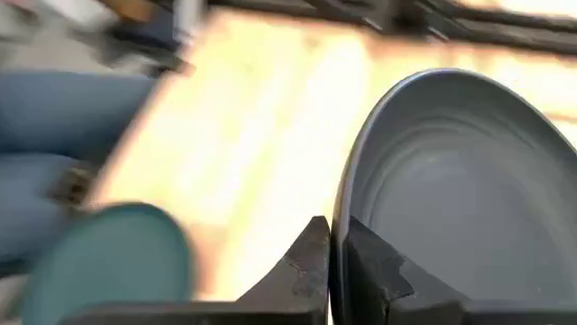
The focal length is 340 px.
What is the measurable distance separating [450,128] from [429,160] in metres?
0.02

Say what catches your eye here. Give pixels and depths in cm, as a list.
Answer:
- dark plate (466, 201): 14.6 cm

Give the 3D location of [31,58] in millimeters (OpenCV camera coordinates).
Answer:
(-1326, -536, 1824)

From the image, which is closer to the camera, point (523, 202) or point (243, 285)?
point (523, 202)

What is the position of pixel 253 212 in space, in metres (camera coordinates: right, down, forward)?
(-0.044, 0.065, 0.442)

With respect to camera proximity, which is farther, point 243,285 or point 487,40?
point 487,40

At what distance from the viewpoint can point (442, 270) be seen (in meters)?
0.13

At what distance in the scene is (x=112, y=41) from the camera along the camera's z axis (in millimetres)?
1118

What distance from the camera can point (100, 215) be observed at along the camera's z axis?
44.2 centimetres

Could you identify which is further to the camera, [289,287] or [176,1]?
[176,1]

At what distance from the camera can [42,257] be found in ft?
1.38

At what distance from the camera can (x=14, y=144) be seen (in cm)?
66.2

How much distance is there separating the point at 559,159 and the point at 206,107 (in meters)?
0.47

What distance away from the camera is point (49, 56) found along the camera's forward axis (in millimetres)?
1813

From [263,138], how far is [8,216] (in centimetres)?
42.9

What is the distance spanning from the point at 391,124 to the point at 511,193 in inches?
3.00

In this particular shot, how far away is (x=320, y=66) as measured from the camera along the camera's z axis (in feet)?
1.86

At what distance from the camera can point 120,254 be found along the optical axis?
427 mm
